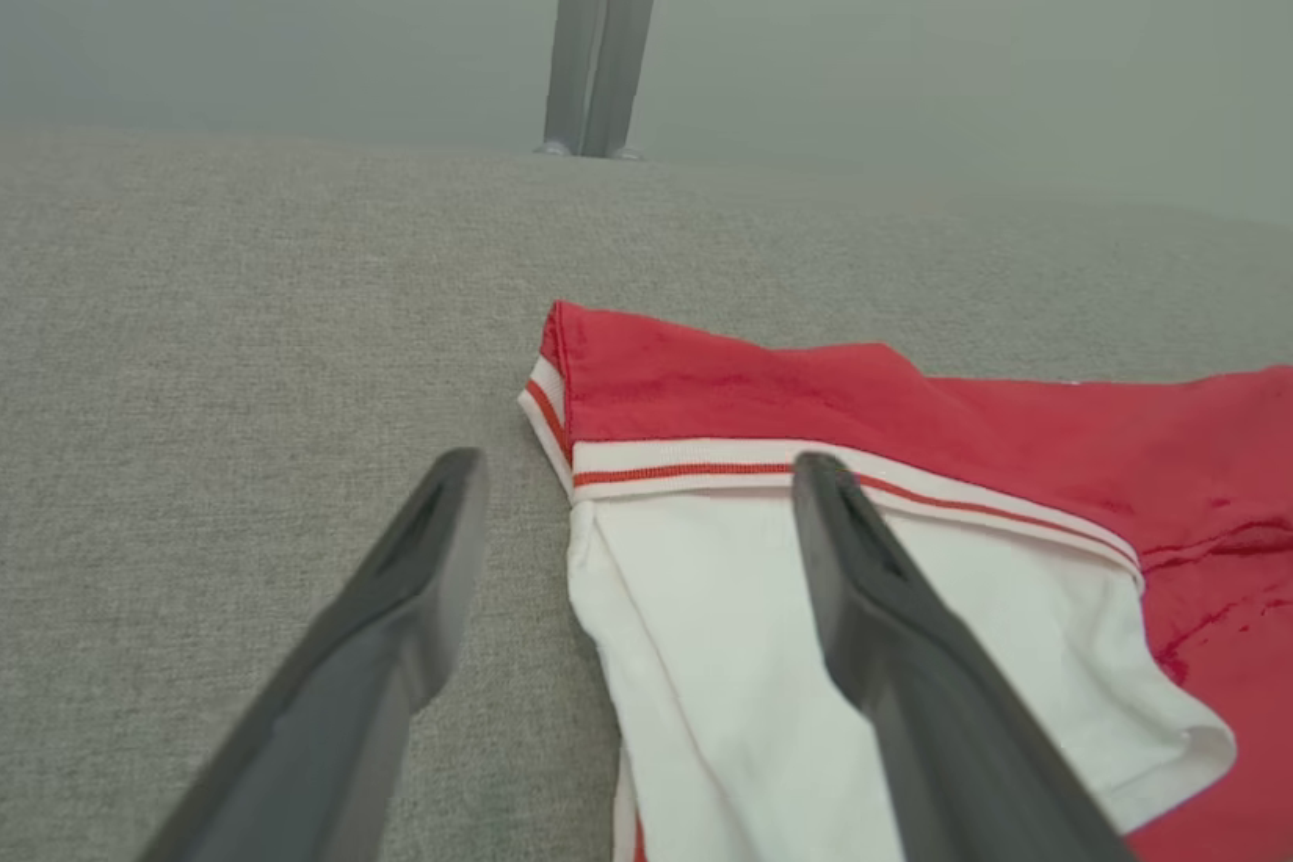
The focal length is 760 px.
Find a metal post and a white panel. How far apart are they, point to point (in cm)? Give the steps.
Metal post: pixel (602, 19), depth ≈ 62.1 cm
White panel: pixel (735, 679), depth ≈ 16.9 cm
Gap across the image ≈ 39.4 cm
Depth gap = 62.1 - 16.9 = 45.2 cm
Straight-line distance = √(gap across the image² + depth gap²) = √(39.4² + 45.2²) = 60.0 cm
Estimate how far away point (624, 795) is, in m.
0.159
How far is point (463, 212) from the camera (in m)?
0.324
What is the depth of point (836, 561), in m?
0.086
